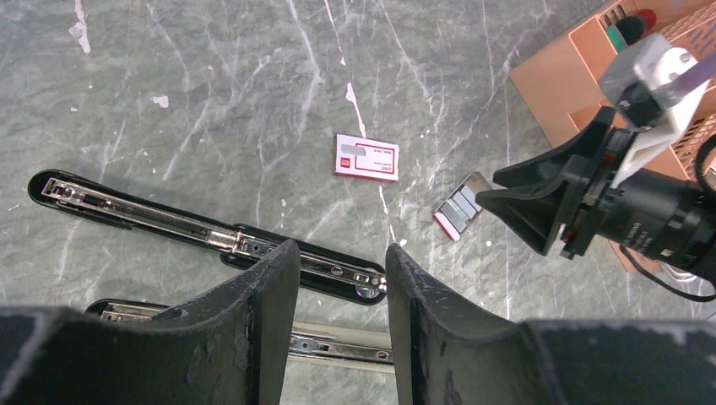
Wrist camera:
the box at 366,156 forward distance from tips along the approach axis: 7 inches
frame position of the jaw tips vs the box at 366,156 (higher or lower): lower
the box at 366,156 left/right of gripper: right
